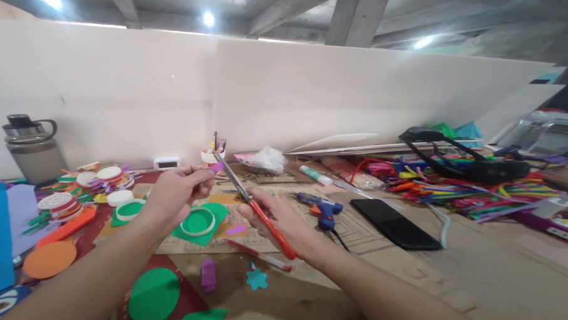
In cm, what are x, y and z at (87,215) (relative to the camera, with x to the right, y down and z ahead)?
(-39.7, 15.5, 32.7)

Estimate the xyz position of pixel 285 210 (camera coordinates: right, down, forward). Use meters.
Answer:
(-0.001, 0.089, 0.286)

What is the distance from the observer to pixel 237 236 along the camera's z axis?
383 millimetres

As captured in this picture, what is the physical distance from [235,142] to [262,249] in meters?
0.404

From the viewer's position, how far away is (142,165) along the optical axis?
0.549 m

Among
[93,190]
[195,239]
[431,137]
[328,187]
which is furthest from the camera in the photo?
[431,137]

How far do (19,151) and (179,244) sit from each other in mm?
458

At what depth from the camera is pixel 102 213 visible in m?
0.348

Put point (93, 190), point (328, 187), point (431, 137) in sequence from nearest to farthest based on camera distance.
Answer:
1. point (93, 190)
2. point (328, 187)
3. point (431, 137)

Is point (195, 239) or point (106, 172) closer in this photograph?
point (195, 239)

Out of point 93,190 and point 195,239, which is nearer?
point 195,239

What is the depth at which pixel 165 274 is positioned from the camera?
0.280 m

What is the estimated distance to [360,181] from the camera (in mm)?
685

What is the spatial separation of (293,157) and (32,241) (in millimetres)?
761

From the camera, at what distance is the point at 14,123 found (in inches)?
10.76

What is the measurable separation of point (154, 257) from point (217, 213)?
14.5cm

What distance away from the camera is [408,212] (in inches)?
23.18

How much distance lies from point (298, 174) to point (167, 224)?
1.683ft

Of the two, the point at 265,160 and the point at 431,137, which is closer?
the point at 265,160

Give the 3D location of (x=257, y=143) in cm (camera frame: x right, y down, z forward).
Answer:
(-9.2, -7.3, 68.2)

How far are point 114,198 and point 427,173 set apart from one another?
2.734 ft

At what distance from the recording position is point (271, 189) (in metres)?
0.559

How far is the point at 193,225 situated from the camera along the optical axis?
0.364 metres
